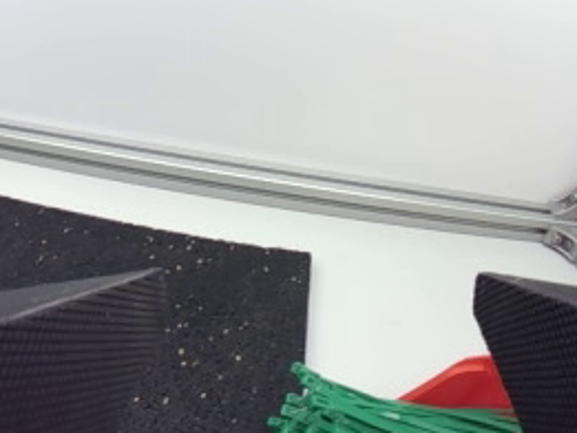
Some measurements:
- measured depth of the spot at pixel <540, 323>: 0.076 metres
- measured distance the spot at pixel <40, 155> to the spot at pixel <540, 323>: 0.639 metres
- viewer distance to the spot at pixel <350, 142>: 0.598 metres
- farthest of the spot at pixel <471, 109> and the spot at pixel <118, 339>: the spot at pixel <471, 109>
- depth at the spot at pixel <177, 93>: 0.573 metres
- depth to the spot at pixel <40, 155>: 0.593 metres
